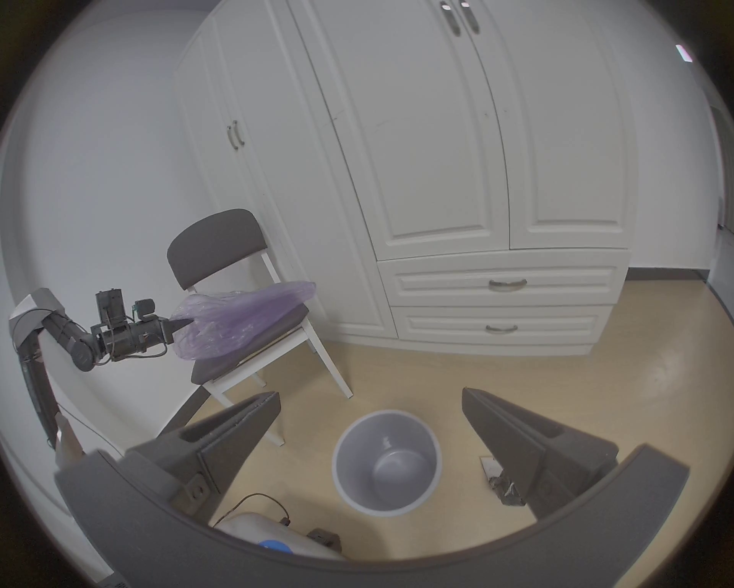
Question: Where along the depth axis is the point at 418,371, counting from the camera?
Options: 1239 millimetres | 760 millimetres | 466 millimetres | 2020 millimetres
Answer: 760 millimetres

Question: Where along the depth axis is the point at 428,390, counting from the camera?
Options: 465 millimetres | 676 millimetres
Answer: 676 millimetres

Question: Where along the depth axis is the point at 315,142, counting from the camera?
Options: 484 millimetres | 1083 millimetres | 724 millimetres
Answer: 484 millimetres

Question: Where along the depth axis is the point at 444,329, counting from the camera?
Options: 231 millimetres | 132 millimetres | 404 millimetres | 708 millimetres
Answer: 708 millimetres

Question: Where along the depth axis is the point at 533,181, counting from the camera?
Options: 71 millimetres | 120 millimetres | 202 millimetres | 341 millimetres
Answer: 341 millimetres

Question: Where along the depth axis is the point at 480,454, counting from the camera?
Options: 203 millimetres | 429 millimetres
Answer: 429 millimetres

